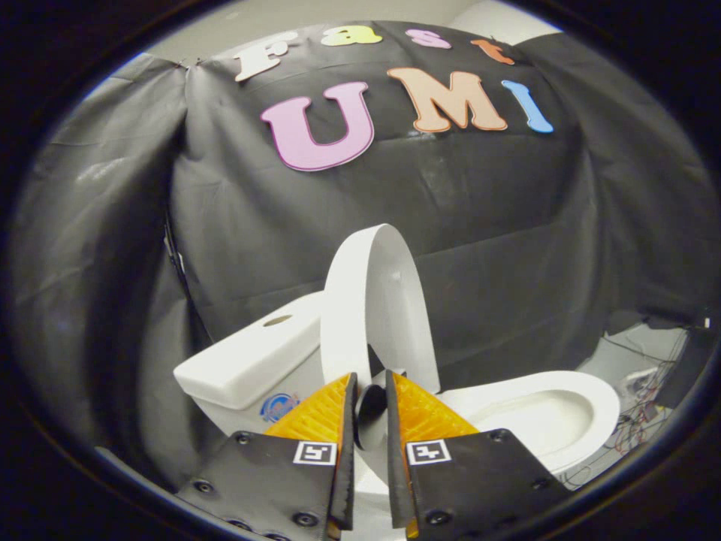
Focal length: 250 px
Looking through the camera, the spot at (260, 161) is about 56.9 centimetres away.
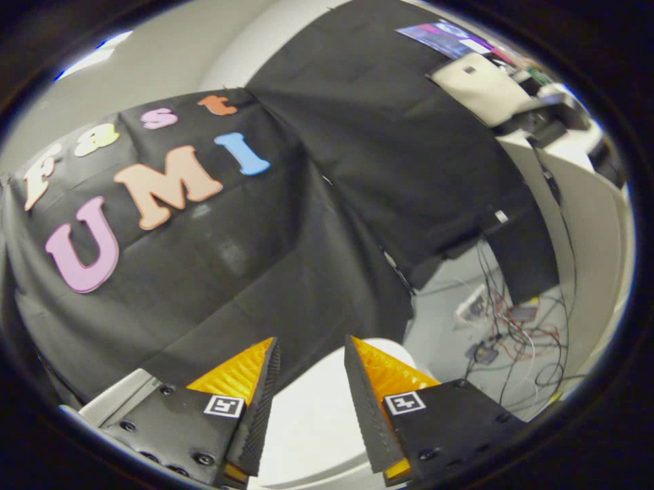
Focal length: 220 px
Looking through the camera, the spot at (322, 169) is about 113.8 centimetres away.
